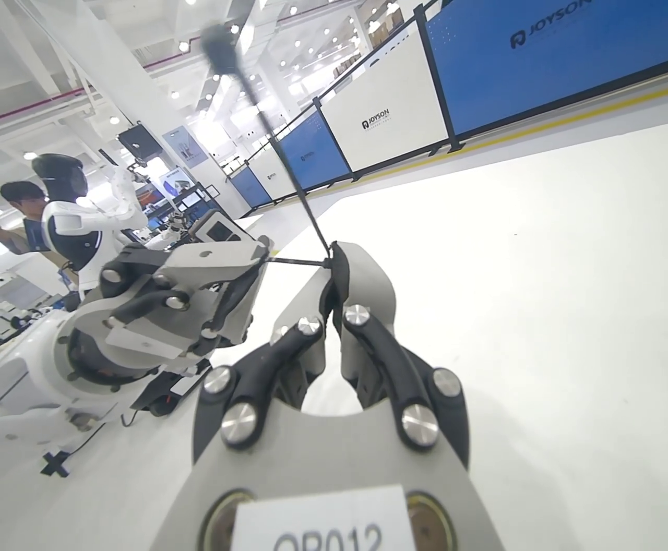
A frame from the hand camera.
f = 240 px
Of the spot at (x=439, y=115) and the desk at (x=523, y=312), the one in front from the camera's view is the desk at (x=523, y=312).
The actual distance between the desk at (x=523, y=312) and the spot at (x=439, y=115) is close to 2554 millimetres.
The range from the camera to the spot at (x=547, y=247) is 253 millimetres.
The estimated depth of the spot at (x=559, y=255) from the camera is 239 millimetres.
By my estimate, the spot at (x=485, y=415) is 173 millimetres from the camera.
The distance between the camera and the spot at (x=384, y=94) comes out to 2353 millimetres.
